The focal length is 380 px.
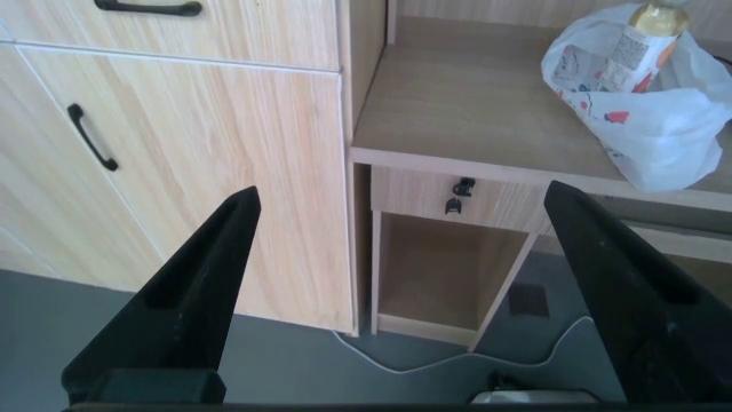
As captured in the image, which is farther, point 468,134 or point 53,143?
point 53,143

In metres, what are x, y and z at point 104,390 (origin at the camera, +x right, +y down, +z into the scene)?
(-0.045, 0.030, 0.065)

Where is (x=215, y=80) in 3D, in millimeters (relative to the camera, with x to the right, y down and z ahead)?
(-190, -172, 469)

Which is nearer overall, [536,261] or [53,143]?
[53,143]

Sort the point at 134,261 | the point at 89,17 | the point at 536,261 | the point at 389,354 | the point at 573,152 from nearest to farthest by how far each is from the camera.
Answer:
the point at 89,17
the point at 573,152
the point at 134,261
the point at 389,354
the point at 536,261

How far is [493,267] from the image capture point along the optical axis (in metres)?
0.853

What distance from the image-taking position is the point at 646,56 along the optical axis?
511mm

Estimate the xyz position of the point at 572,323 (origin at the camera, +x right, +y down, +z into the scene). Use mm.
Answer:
(575, 295, 1042)

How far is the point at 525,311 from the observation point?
3.489 feet

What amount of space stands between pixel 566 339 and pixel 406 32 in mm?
885

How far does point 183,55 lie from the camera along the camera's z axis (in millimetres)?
451

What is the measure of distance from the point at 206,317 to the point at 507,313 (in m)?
1.097

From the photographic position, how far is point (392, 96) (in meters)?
0.595

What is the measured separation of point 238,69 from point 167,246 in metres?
0.487

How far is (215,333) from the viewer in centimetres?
9.6

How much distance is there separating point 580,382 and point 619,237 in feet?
3.522

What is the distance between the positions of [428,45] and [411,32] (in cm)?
5.7

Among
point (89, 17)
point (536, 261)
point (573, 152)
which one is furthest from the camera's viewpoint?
point (536, 261)

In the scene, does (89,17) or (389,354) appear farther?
(389,354)

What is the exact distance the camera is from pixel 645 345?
8.2 centimetres

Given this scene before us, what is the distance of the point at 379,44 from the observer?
64.1 centimetres

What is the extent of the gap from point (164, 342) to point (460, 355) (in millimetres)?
1033

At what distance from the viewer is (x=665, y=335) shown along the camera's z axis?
0.249 feet
